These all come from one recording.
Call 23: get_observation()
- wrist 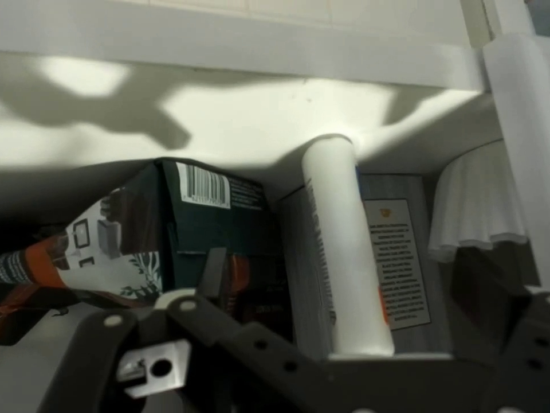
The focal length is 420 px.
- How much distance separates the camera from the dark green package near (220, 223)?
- Estimated at 20.9 centimeters.
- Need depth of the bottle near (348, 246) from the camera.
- Its depth is about 18.9 centimeters.
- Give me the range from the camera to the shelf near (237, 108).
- 15.1 centimeters, roughly.
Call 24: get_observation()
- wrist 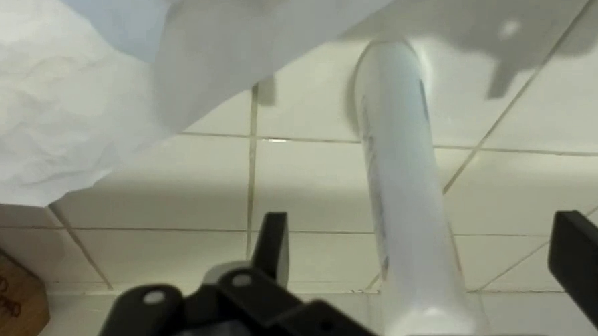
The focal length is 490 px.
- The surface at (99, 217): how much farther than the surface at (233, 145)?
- Estimated 7.2 centimeters.
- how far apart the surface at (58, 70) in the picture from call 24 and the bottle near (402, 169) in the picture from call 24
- Looks like 11.8 centimeters.
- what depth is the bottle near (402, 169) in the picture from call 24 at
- Around 15.2 centimeters.
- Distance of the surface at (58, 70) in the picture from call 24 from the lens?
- Maybe 16.9 centimeters.
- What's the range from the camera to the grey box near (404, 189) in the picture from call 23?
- The camera is 28.2 centimeters from the grey box near (404, 189) in the picture from call 23.
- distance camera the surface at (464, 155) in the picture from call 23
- Close to 25.6 centimeters.
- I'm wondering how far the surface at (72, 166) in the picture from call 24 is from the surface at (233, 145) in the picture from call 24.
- It's about 7.6 centimeters.
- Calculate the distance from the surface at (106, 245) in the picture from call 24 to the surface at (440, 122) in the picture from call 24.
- Approximately 24.5 centimeters.
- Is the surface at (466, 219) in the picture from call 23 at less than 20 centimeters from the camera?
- No.
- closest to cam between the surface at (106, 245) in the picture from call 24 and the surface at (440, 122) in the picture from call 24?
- The surface at (440, 122) in the picture from call 24 is closest.
